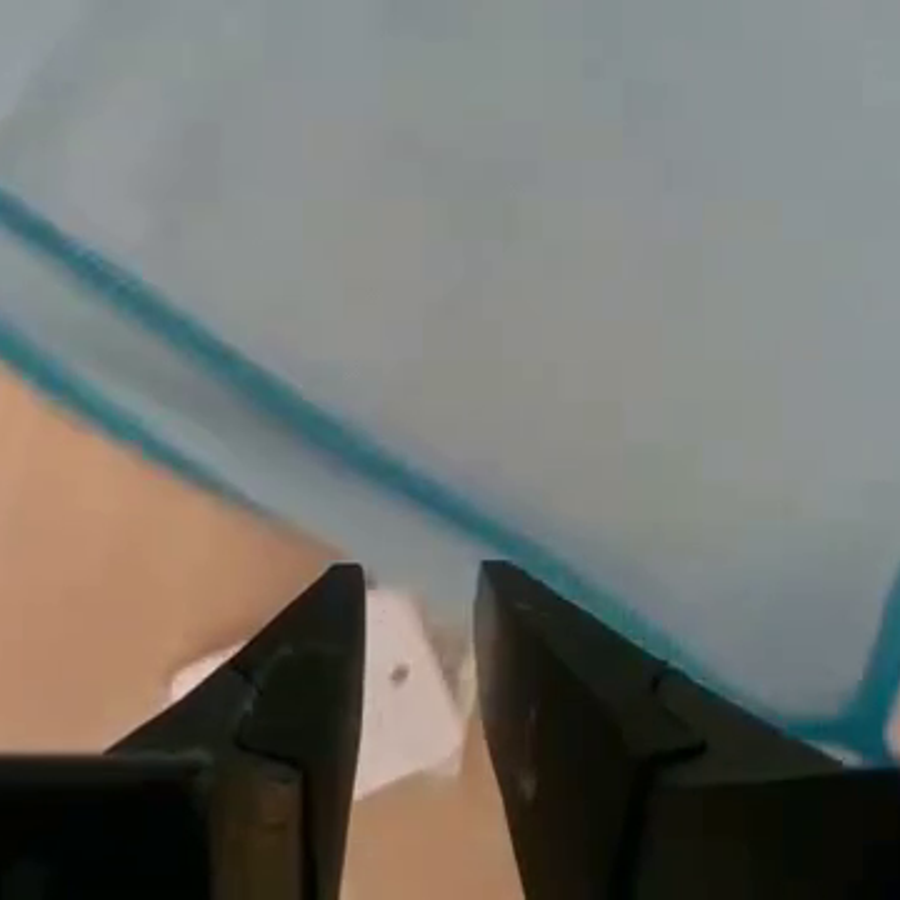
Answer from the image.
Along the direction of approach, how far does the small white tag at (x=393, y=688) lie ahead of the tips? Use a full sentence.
Along where the gripper points, the separation between its tips and the small white tag at (x=393, y=688) is 3.7 cm.
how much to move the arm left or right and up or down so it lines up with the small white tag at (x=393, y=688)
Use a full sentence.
Lining the jaws up with the small white tag at (x=393, y=688) requires a translation of 0.2 cm to the left and 4.1 cm down.
